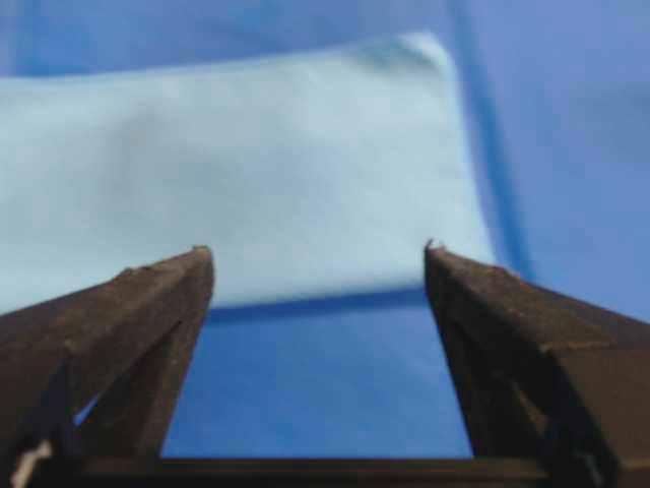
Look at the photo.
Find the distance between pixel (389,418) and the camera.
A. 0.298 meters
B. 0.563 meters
A. 0.298 meters

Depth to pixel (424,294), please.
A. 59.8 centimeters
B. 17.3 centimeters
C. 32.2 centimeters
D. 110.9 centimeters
C. 32.2 centimeters

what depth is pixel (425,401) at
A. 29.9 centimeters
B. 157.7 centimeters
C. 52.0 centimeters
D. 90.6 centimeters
A. 29.9 centimeters

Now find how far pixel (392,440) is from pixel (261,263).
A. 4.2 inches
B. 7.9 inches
A. 4.2 inches

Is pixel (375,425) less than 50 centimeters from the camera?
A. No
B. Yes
B. Yes

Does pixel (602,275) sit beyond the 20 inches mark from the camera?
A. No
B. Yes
A. No

